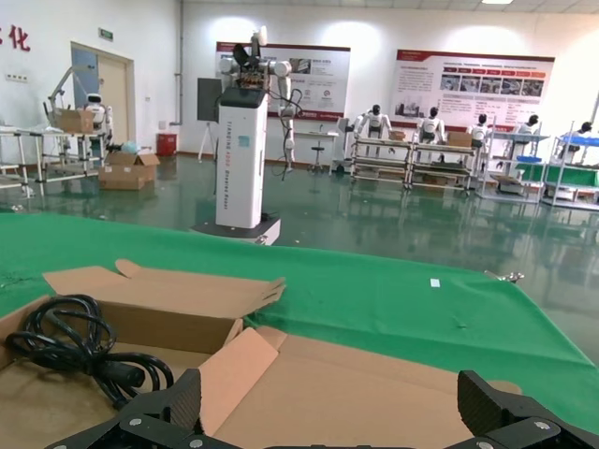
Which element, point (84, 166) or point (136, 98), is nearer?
point (84, 166)

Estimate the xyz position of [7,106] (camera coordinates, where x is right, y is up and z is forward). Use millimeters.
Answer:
(-3637, 1495, 4491)

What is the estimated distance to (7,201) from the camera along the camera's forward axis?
3.84m

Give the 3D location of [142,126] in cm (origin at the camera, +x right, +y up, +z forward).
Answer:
(-280.5, 176.8, 644.4)

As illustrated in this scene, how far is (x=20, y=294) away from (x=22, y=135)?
15.568 feet

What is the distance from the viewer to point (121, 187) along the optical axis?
4773 mm

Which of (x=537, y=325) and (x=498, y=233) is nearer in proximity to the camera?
(x=537, y=325)

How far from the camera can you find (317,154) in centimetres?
669.1

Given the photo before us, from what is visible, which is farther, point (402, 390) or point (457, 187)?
point (457, 187)

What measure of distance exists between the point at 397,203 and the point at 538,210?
2.02 m

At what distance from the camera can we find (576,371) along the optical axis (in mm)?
454

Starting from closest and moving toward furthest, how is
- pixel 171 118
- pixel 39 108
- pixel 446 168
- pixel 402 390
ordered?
1. pixel 402 390
2. pixel 39 108
3. pixel 446 168
4. pixel 171 118

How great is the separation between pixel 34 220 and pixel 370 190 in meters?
4.99

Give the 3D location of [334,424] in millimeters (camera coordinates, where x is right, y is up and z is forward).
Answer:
(31, -184, 339)

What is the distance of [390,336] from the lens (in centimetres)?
51.3

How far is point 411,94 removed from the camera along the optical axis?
6.32 meters

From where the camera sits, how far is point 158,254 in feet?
2.47

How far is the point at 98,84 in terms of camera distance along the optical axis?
5.57 meters

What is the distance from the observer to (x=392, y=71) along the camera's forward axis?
20.631 ft

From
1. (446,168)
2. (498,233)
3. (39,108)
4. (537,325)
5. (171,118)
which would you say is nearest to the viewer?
(537,325)

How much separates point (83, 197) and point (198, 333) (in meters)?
4.47

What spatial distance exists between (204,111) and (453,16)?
178.68 inches

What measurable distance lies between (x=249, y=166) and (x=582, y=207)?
5097 millimetres
